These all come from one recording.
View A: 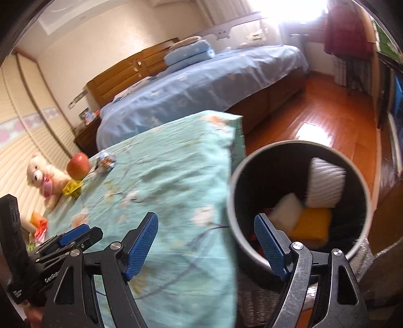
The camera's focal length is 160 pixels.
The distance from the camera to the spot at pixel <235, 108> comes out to 78.3 cm.
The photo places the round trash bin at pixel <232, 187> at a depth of 20.3 cm.
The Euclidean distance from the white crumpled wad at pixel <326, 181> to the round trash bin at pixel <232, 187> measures 14.2 cm.
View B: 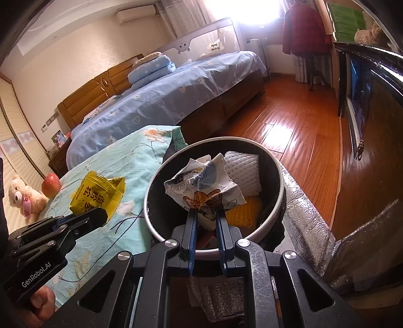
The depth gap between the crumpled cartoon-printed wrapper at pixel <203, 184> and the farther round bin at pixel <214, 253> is 2.4 cm.
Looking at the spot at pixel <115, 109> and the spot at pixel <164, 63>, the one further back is the spot at pixel <164, 63>.
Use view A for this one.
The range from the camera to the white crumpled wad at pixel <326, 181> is 17.4 cm.
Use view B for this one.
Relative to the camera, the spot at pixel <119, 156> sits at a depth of 33.0 cm.
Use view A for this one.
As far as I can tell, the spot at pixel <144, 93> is 60.8 cm from the camera.
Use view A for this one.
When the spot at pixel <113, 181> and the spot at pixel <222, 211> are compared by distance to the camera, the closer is the spot at pixel <222, 211>.
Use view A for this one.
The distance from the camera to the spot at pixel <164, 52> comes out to 205.0 cm.
